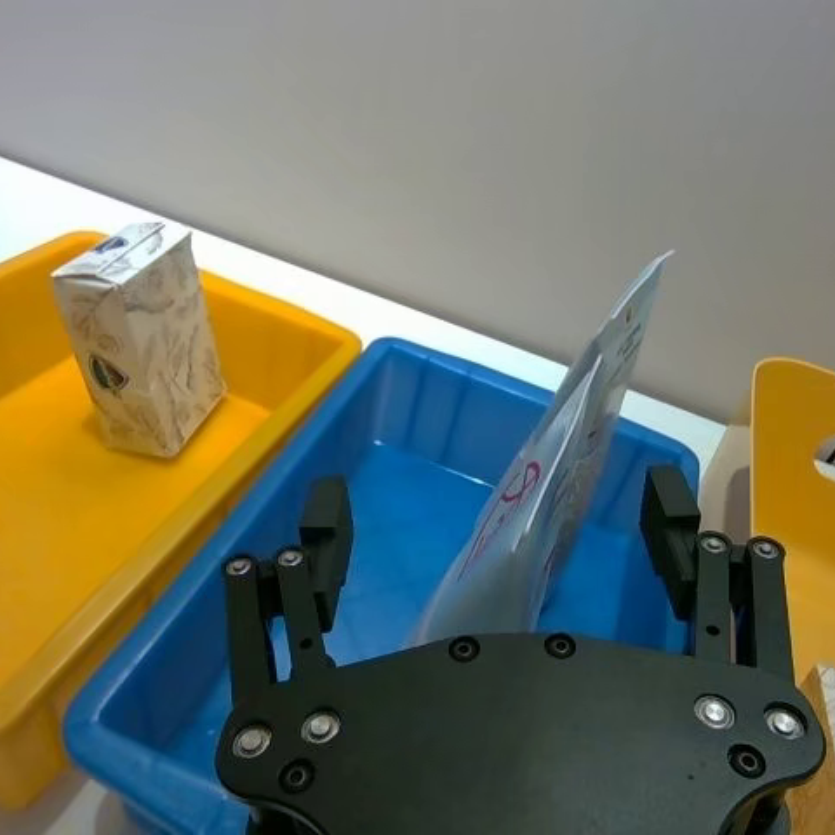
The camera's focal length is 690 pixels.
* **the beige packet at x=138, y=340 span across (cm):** 6.6
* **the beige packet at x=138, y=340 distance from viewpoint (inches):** 11.8
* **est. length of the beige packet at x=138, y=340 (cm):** 10.9
